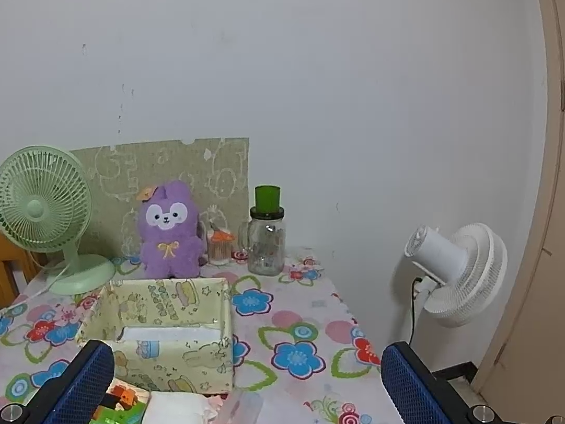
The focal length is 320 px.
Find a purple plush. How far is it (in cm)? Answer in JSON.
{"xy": [171, 229], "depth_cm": 66.9}
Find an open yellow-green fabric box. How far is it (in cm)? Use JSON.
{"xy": [161, 328], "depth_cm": 51.2}
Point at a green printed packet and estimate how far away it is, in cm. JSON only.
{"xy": [114, 420], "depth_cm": 29.2}
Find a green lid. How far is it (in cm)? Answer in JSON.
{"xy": [267, 199], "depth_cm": 64.6}
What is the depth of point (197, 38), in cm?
60.3
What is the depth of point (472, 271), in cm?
64.1
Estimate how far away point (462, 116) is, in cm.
72.5
